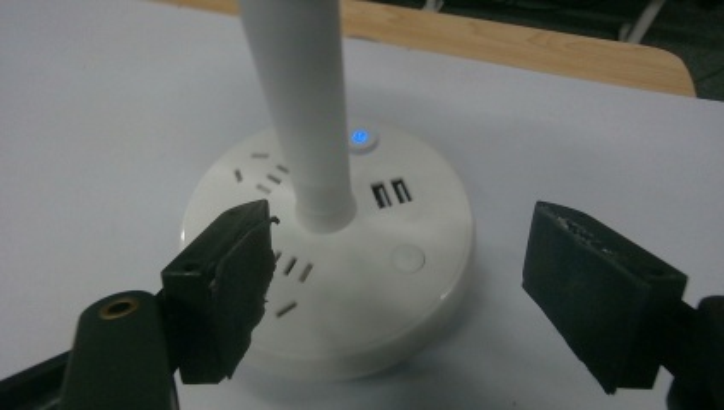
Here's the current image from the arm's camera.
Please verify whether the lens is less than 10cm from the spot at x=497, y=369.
no

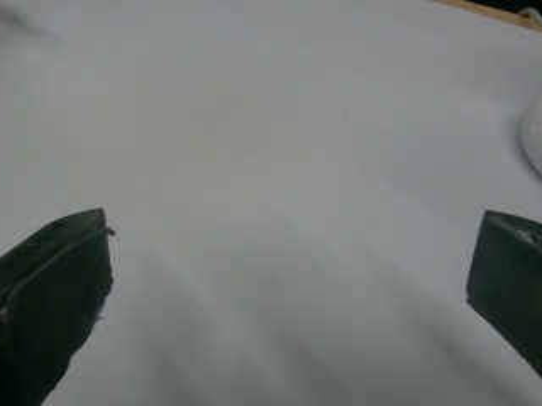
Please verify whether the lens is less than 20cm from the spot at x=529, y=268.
yes

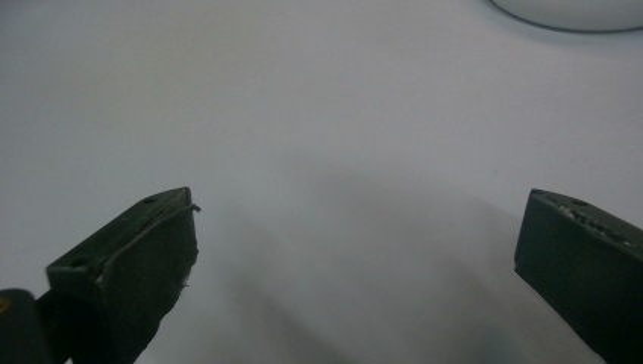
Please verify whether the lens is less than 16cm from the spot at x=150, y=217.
yes

